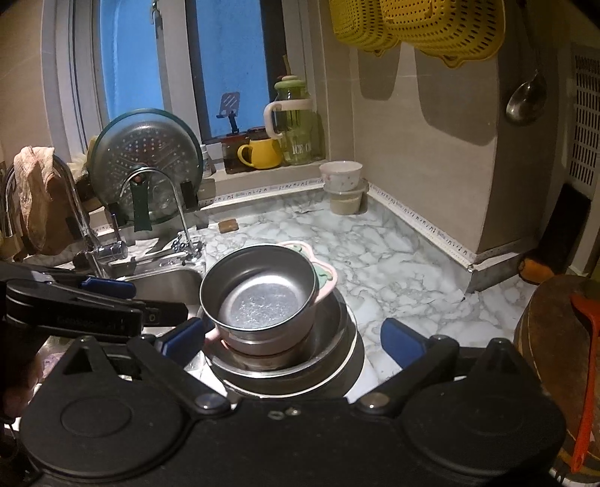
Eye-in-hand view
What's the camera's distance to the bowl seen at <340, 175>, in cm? 65.8 cm.
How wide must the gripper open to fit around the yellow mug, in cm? 8.1 cm.
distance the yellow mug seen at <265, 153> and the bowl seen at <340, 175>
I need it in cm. 21.2 cm.
